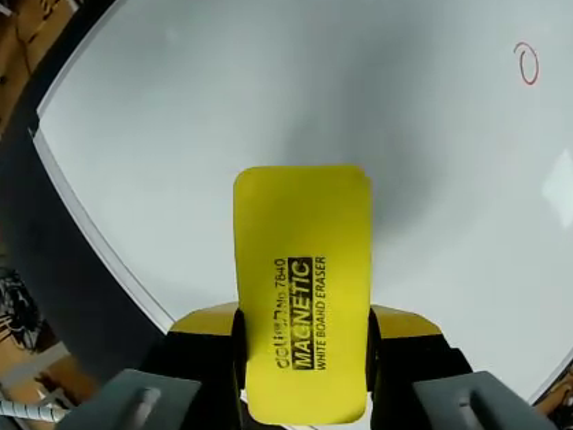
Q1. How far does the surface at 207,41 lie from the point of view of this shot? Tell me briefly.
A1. About 177 mm.

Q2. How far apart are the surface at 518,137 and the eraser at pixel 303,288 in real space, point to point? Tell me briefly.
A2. I'd say 195 mm.

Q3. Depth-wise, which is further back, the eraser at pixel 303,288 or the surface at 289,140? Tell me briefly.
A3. The surface at 289,140.

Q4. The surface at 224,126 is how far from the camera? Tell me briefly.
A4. It's roughly 181 mm from the lens.

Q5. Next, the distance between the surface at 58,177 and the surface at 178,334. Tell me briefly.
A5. Around 225 mm.

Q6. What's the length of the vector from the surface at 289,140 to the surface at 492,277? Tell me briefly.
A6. Somewhere around 176 mm.

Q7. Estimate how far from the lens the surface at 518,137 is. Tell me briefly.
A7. Close to 157 mm.

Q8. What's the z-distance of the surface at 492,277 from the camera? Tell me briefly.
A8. The surface at 492,277 sits about 169 mm away.

